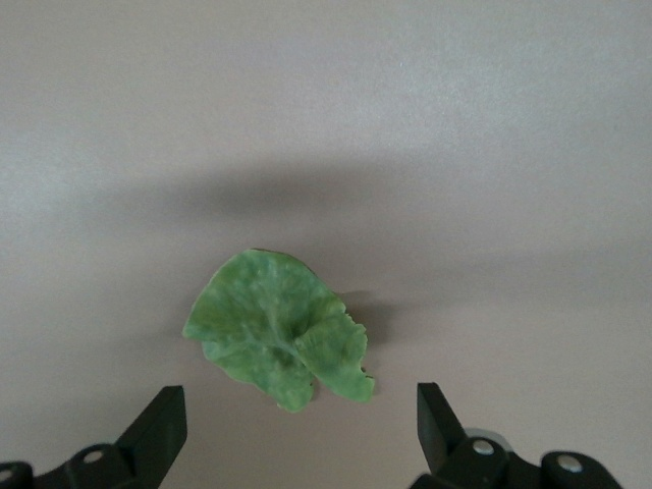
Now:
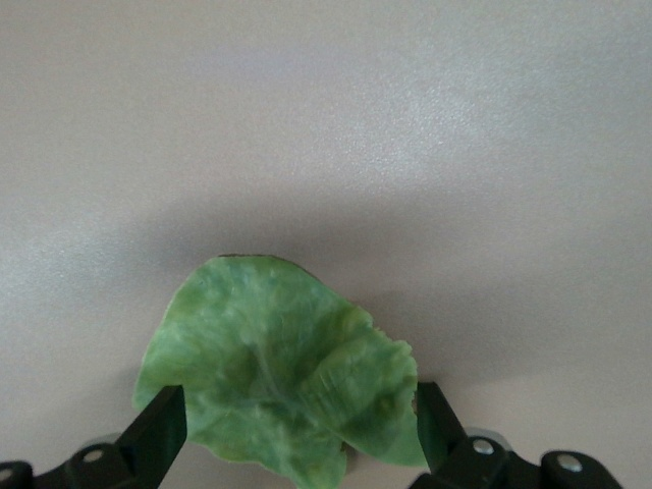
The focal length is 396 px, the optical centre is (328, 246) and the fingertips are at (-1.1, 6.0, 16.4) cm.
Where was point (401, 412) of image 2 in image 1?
[353, 366]
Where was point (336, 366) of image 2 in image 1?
[318, 333]
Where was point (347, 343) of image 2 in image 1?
[328, 320]
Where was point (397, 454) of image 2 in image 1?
[346, 391]
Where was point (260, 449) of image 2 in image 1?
[257, 376]
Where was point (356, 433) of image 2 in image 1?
[322, 373]
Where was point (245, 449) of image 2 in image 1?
[247, 374]
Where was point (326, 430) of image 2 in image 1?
[304, 369]
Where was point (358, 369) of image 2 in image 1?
[331, 337]
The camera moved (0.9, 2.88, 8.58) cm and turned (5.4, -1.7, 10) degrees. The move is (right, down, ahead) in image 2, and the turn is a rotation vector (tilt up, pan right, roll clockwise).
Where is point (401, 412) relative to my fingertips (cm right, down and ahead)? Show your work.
Same point in image 1: (353, 366)
Lens distortion: small
With the camera's turn undone = (353, 366) rotated by (-5.4, 1.7, -10) degrees = (390, 401)
Disparity in x = 390 - 401 = -11 px
Pixels from centre = 390 - 328 = 62 px
Depth = (focal length * move right - pixels from centre * move ahead) / disparity = (396 * 0.9 - 62 * 8.58) / (-11) = (356.4 - 531.96) / (-11) = -175.56 / (-11) = 16.0 cm
Right of the camera = (x - centre x) * depth / focal length = (401 - 328) * 16.0 / 396 = 2.9 cm
Down from the camera = (y - centre y) * depth / focal length = (412 - 246) * 16.0 / 396 = 6.7 cm
From the fingertips = (right, down, depth) - fingertips = (2.9, 6.7, 16.0) - (-1.1, 6.0, 16.4) = (4.0, 0.7, -0.4) cm
Between the fingers? maybe
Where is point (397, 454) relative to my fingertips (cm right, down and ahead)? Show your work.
Same point in image 1: (346, 391)
Lens distortion: small, but the parallax is too slight for a reliable depth
Depth by eye ≈ 15.7 cm
Right of the camera ≈ 2.8 cm
Down from the camera ≈ 8.4 cm
From the fingertips = (right, down, depth) - fingertips = (2.8, 8.4, 15.7) - (-1.1, 6.0, 16.4) = (3.9, 2.4, -0.7) cm
Between the fingers? no
